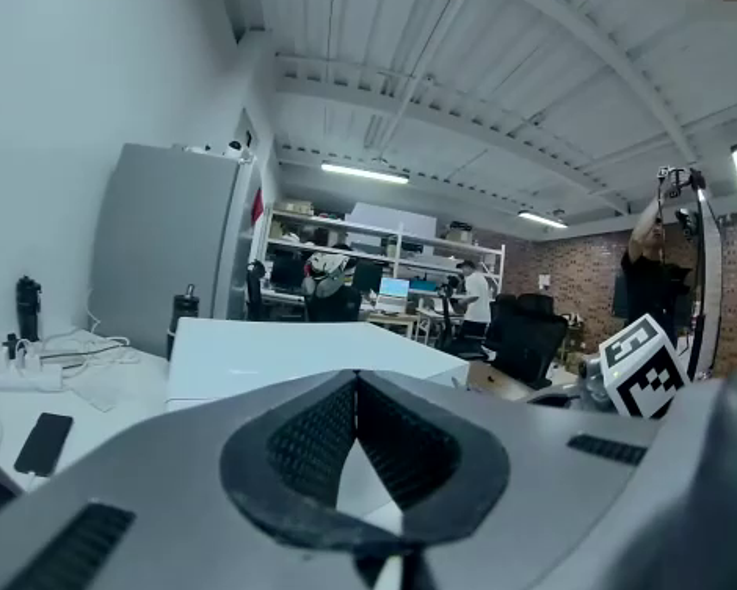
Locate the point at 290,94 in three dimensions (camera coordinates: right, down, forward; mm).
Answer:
(-725, -1879, 1686)

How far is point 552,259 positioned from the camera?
419.6cm

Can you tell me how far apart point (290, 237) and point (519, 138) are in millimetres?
3253

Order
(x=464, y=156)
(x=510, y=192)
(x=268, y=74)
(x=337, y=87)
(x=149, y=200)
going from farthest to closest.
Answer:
(x=510, y=192)
(x=464, y=156)
(x=337, y=87)
(x=268, y=74)
(x=149, y=200)

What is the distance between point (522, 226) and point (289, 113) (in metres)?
4.692

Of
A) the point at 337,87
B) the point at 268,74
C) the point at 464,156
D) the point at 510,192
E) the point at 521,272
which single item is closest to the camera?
the point at 268,74

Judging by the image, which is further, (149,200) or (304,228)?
(304,228)

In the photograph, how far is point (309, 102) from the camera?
2.010 meters

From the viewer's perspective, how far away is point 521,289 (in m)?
4.810

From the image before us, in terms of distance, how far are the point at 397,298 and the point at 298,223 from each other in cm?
203.5

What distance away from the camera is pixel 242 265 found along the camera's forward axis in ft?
3.107

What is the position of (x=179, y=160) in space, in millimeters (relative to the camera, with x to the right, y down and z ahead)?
(-681, -461, 613)

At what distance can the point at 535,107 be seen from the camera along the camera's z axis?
60.85 inches

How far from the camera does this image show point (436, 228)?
410.5 centimetres

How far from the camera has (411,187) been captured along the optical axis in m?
3.801

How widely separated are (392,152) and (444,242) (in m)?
1.612

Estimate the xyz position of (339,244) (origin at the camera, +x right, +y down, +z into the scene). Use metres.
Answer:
(-0.451, -0.793, 3.602)

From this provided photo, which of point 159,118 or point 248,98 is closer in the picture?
point 159,118

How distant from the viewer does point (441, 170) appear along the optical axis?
3244 mm

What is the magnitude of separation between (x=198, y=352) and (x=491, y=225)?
4.881m

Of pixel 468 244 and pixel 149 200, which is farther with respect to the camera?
pixel 468 244

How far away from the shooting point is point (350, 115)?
219.9 centimetres

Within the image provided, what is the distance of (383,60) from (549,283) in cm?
488.5
